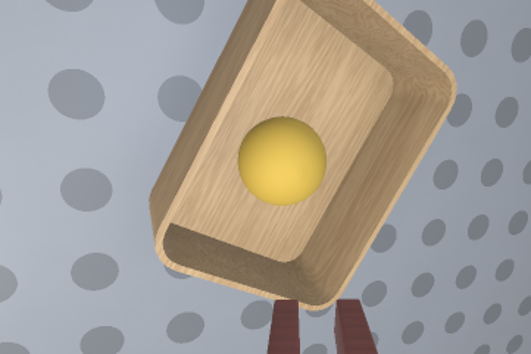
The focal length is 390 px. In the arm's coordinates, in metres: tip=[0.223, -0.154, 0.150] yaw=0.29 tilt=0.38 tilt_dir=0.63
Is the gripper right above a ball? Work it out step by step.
Ball: pixel (281, 160)
Going straight down, the gripper lands at: (218, 179)
Offset right in the picture: about 0.027 m
Offset up in the picture: about 0.024 m
Picture right, in the arm's axes = (cos(yaw), sin(yaw)) = (cos(0.29), sin(0.29)) = (0.958, 0.286)
Picture up, in the arm's axes = (-sin(yaw), cos(yaw)) = (-0.286, 0.958)
Move = offset right * picture right + offset up * picture up = 0.027 * (0.958, 0.286) + 0.024 * (-0.286, 0.958) = (0.019, 0.031) m
New position = tip + move = (0.223, -0.154) + (0.019, 0.031) = (0.242, -0.123) m
Distance to move = sqrt(0.019^2 + 0.031^2) = 0.036 m
Lined up (within 0.02 m)? 0.036 >= 0.02, so no
